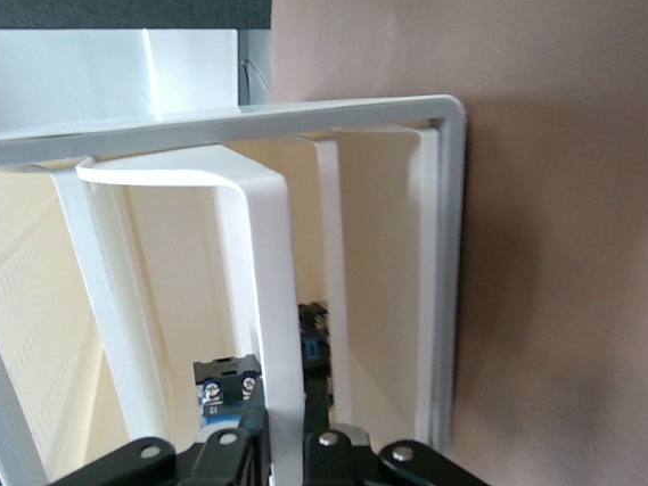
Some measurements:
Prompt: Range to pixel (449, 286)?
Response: 0.300 meters

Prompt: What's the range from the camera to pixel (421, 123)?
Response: 0.270 meters

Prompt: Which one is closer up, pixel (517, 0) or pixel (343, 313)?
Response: pixel (517, 0)

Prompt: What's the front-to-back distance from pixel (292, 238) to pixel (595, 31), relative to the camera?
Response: 0.063 meters

